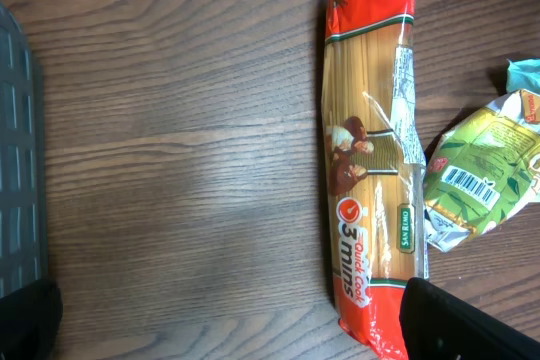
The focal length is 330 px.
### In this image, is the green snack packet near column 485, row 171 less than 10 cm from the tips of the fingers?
no

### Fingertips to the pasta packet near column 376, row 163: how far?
My estimate: 0.17 m.

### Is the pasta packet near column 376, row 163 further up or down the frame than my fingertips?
The pasta packet near column 376, row 163 is further up in the frame.

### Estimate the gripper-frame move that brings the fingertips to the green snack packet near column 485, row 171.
Move the gripper 0.19 m right, 0.03 m down and 0.15 m forward.

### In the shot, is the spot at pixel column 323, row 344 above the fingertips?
No.

